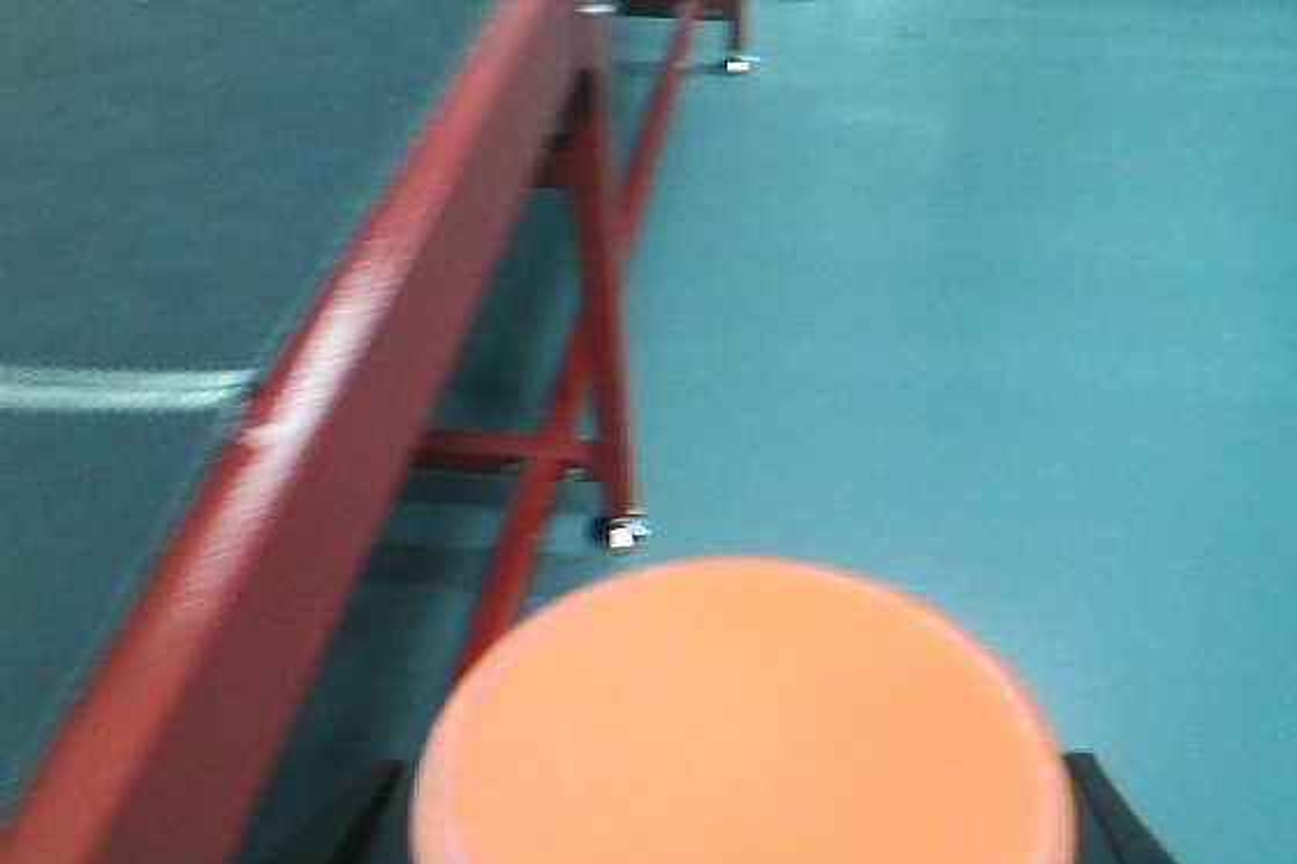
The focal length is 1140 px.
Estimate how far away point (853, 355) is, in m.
1.78
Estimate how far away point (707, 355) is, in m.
1.78
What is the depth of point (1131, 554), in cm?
148.2
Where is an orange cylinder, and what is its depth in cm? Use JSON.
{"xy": [742, 791], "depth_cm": 8.8}
